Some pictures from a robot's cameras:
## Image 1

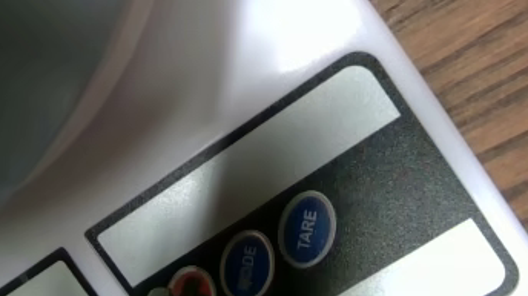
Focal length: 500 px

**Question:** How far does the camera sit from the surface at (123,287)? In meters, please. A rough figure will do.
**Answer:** 0.10

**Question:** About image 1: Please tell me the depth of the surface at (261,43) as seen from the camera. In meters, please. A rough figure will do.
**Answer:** 0.10

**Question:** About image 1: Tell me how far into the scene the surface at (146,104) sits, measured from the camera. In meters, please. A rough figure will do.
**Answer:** 0.10

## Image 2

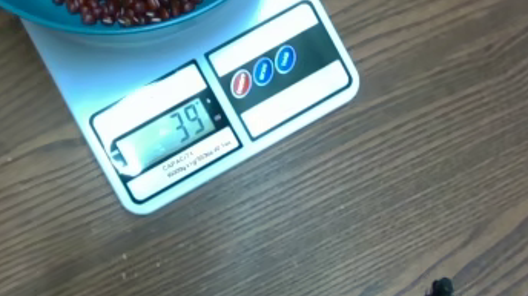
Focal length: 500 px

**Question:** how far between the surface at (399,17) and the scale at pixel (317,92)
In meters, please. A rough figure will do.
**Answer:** 0.08

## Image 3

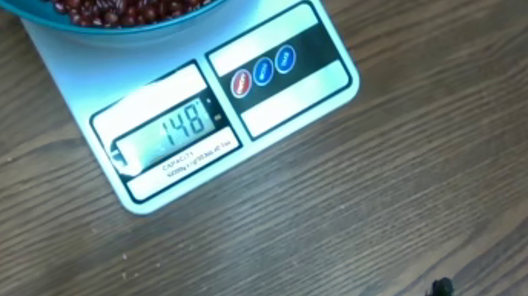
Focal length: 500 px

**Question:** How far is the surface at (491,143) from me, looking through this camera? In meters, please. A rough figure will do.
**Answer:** 0.32

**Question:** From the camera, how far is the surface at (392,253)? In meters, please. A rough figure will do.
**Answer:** 0.30

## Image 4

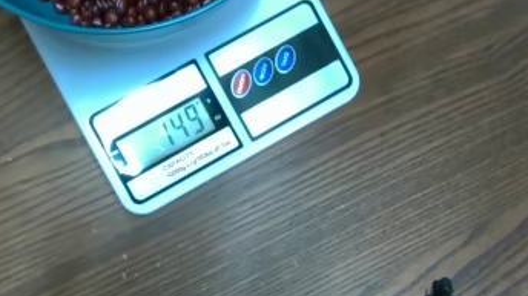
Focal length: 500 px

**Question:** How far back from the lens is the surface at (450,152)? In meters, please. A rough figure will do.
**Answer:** 0.31

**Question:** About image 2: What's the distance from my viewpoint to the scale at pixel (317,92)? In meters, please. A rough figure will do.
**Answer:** 0.29

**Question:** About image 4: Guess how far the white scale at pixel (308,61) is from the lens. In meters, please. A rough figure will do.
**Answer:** 0.29

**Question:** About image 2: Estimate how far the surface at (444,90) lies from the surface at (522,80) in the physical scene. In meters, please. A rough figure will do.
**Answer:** 0.05

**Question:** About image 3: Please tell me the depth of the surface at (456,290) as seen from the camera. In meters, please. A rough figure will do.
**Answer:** 0.31

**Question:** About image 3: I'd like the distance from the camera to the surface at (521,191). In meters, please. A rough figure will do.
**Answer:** 0.32

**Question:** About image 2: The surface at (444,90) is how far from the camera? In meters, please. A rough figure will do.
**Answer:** 0.32

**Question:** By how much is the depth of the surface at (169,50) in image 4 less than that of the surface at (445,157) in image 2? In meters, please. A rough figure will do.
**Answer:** 0.04

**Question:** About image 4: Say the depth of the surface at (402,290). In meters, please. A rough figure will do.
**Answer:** 0.30

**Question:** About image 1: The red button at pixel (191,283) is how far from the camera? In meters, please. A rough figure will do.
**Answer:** 0.10

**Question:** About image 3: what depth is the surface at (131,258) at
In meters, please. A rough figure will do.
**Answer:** 0.28

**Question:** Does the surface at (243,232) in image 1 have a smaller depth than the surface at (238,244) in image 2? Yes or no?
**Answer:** yes

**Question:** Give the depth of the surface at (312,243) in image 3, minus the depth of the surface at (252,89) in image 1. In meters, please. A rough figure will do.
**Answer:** 0.20

